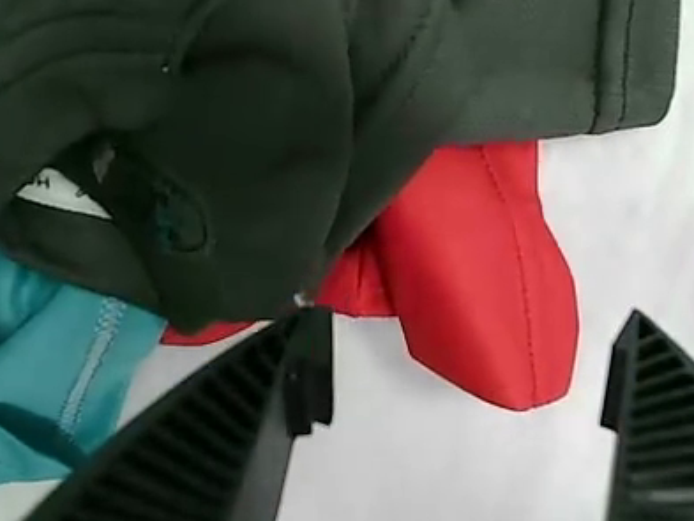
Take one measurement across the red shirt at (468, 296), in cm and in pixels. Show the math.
Physical span ≈ 5.6 cm
Endpoints: (427, 368), (537, 178)
Apparent span = √((537 - 427)² + (368 - 178)²) = 220 px
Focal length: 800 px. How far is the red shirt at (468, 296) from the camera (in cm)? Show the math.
Distance from the camera = focal length × physical span / apparent span = 800 × 5.6 / 220 = 20.4 cm
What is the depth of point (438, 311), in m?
0.19
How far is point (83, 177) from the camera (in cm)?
18.9
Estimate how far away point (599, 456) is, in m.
0.21
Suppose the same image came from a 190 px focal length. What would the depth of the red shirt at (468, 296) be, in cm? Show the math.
Distance from the camera = focal length × physical span / apparent span = 190 × 5.6 / 220 = 4.8 cm
